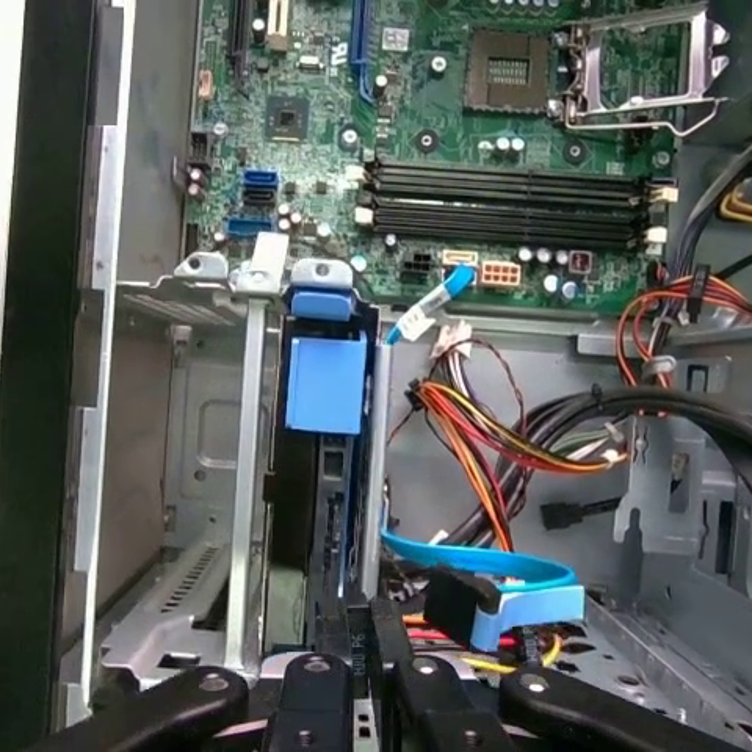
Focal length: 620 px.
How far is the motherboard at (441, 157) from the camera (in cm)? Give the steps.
Real size ~ 24.7 cm
Opposite edges: (190, 157), (672, 157)
Size in the image = 672 - 190 = 482 px
Depth = focal length * real size / size in the image = 620 * 24.7 / 482 = 31.8 cm
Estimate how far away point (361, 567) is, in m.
0.189
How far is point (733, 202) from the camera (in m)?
0.285
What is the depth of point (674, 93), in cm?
31.2
